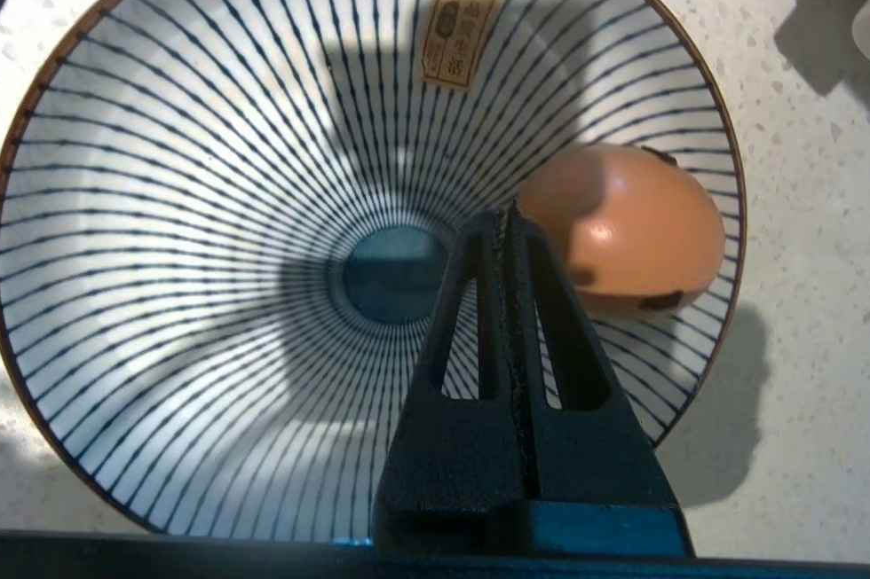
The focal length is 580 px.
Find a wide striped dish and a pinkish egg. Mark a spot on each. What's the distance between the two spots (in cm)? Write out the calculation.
Wide striped dish: pixel (185, 206), depth ≈ 14.6 cm
Pinkish egg: pixel (628, 223), depth ≈ 13.6 cm
Gap across the image ≈ 11.0 cm
Depth gap = 14.6 − 13.6 = 1.0 cm
Distance = √(gap across the image² + depth gap²) = √(11.0² + 1.0²) = 11.0 cm
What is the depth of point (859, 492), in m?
0.26
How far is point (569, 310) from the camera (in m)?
0.10
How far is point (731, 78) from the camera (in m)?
0.17
